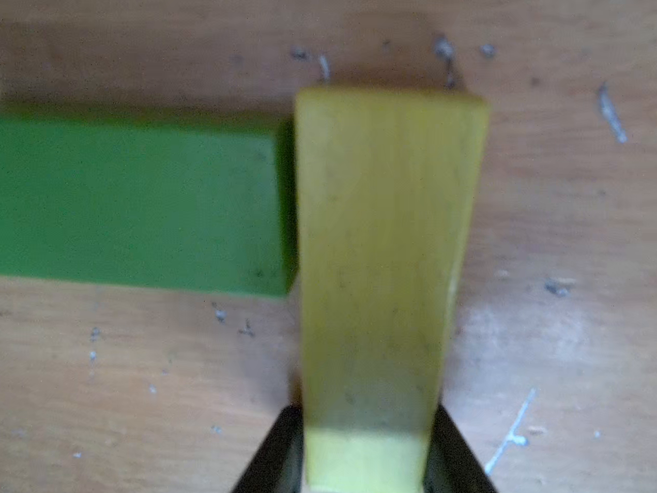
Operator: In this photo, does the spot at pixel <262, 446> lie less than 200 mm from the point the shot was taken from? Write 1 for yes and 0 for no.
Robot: 1
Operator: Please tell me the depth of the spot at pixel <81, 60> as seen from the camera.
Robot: 64 mm
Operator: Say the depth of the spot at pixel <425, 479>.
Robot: 88 mm
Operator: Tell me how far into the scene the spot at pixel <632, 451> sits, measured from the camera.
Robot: 90 mm
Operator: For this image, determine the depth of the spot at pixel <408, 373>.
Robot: 72 mm
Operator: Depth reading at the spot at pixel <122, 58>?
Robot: 63 mm
